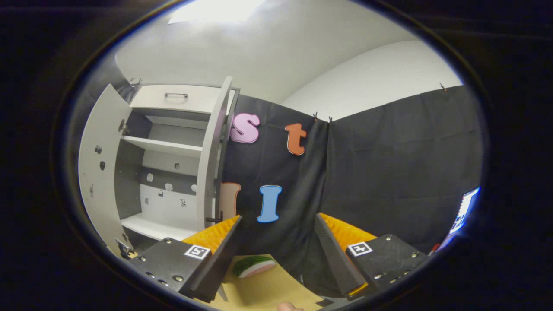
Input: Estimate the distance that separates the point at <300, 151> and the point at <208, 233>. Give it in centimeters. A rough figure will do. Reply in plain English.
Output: 98 cm or so.
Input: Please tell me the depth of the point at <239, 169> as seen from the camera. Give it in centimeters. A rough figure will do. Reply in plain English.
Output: Approximately 85 cm.
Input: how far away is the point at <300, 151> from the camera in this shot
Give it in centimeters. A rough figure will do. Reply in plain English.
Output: Roughly 104 cm from the viewpoint.
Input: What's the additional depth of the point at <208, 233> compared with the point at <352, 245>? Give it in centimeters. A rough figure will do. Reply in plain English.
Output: The point at <208, 233> is farther by 3 cm.
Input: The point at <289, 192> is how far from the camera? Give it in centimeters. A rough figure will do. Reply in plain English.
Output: Estimated at 98 cm.
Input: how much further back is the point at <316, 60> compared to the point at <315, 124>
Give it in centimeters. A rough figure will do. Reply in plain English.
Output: The point at <316, 60> is farther by 19 cm.
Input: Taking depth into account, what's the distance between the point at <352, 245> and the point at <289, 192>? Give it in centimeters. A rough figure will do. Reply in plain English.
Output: They're about 95 cm apart.
